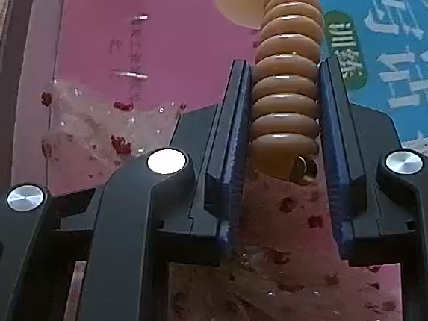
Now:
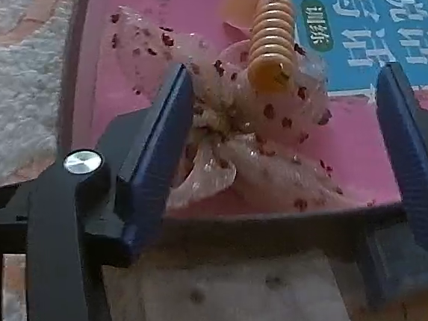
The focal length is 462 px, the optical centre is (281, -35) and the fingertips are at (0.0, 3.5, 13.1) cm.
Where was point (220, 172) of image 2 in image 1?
out of view
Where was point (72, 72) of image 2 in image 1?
[2, 140]
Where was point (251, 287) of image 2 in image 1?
out of view
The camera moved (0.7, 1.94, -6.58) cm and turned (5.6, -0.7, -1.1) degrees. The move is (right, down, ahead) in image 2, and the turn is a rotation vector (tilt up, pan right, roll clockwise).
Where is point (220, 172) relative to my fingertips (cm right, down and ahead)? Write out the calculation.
Match in image 1: out of view, so can't triangulate
Depth ≈ 13.3 cm
Right of the camera ≈ -1.9 cm
Down from the camera ≈ 6.5 cm
From the fingertips = (right, down, depth) − fingertips = (-1.9, 6.5, 13.3) − (0.0, 3.5, 13.1) = (-1.9, 3.0, 0.2) cm
If I closed now, would that point be between the fingertips? no
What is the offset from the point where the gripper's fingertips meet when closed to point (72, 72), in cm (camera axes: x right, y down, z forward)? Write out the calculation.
Match in image 1: (2, 140)
Lens distortion: too large to triangulate
Depth ≈ 14.9 cm
Right of the camera ≈ -7.5 cm
Down from the camera ≈ 3.8 cm
From the fingertips = (right, down, depth) − fingertips = (-7.5, 3.8, 14.9) − (0.0, 3.5, 13.1) = (-7.5, 0.3, 1.8) cm
If I closed now, would that point be between the fingertips? no
